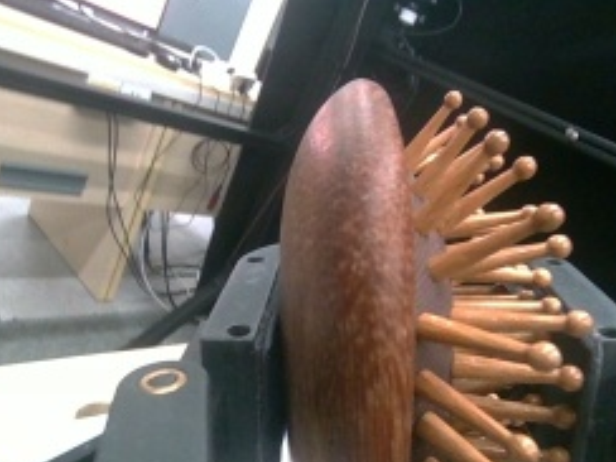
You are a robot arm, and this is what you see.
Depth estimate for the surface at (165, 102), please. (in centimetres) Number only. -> 147.4
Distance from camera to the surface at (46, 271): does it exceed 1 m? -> yes
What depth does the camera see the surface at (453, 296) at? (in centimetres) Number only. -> 10.2
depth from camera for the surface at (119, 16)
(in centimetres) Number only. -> 165.8
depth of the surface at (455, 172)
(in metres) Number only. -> 0.105
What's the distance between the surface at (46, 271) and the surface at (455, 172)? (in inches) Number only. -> 72.9
